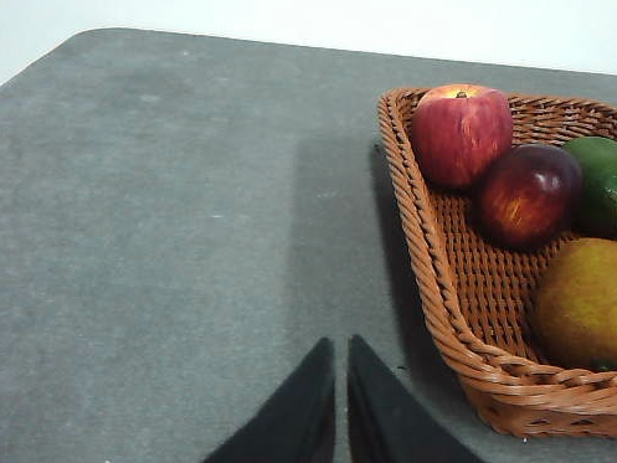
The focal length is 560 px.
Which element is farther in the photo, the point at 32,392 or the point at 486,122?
the point at 486,122

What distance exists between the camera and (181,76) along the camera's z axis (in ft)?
1.91

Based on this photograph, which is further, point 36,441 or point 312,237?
point 312,237

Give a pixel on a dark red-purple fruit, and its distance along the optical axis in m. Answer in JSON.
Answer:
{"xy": [526, 193], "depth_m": 0.317}

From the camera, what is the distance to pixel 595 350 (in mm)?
243

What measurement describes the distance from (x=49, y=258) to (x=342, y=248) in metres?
0.17

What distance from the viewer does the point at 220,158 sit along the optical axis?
443mm

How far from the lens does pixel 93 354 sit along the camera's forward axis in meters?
0.27

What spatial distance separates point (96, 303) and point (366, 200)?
19.4cm

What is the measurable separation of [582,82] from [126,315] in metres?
0.61

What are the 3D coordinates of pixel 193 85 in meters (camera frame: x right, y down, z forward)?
(-0.114, -0.146, 0.565)

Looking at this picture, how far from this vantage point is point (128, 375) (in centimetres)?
26.2

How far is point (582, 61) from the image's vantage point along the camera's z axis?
708mm

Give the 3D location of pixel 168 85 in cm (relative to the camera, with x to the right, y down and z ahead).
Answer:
(-13.7, -14.4, 56.0)

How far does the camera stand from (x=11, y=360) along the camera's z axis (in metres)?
0.27

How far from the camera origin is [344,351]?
281 mm

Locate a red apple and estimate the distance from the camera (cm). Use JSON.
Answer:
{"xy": [461, 132], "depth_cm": 36.0}

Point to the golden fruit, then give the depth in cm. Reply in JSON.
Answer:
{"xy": [602, 304], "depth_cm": 24.4}

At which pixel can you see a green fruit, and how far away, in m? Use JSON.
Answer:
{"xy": [610, 183], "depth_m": 0.335}

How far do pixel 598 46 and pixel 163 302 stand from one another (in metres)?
0.65

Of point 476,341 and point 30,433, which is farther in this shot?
point 30,433

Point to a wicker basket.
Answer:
(463, 304)
